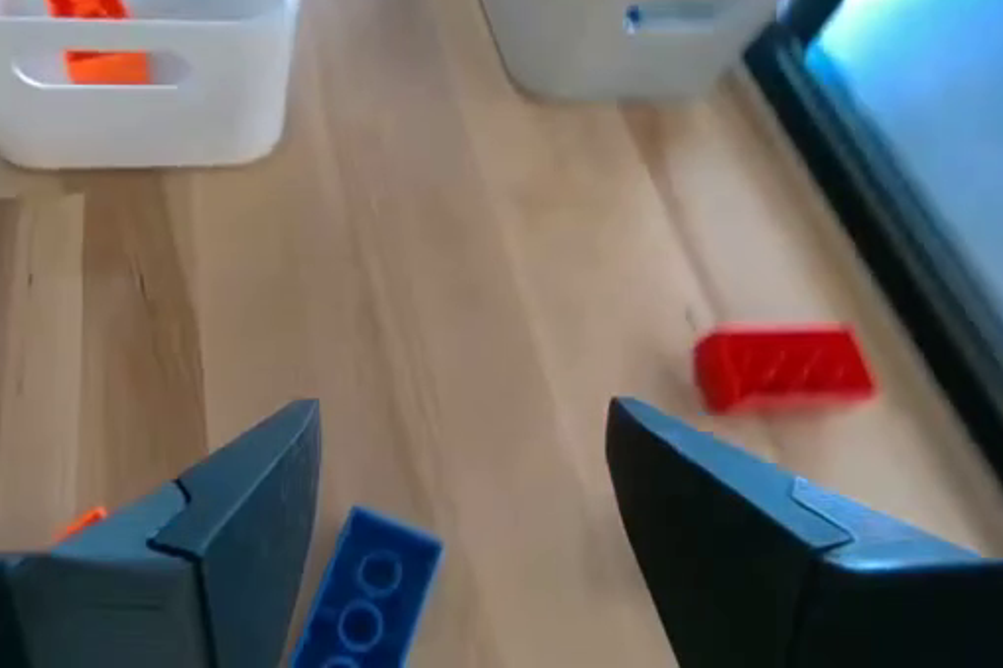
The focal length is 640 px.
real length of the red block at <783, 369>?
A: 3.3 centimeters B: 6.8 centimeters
B
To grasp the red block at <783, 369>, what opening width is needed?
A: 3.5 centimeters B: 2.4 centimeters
A
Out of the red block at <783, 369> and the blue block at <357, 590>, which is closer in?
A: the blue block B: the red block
A
